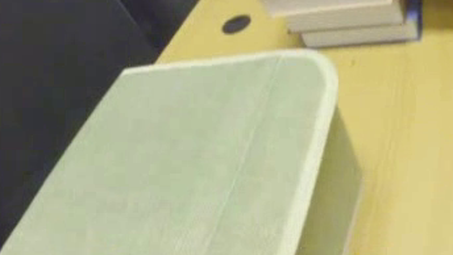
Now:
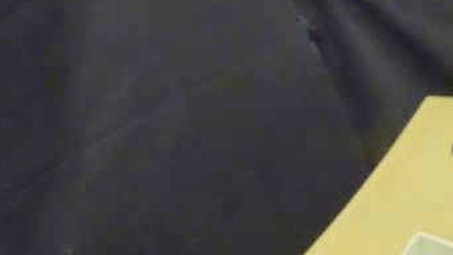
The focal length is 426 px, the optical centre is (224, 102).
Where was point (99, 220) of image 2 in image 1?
out of view
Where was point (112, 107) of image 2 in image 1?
out of view
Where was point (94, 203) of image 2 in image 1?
out of view
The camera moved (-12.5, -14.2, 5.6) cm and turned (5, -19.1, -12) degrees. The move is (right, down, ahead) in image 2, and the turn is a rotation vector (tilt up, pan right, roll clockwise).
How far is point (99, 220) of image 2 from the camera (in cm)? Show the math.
In image 1: out of view, so can't triangulate
Depth by eye ≈ 86.6 cm
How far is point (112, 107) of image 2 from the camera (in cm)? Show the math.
In image 1: out of view, so can't triangulate
Depth by eye ≈ 83.4 cm
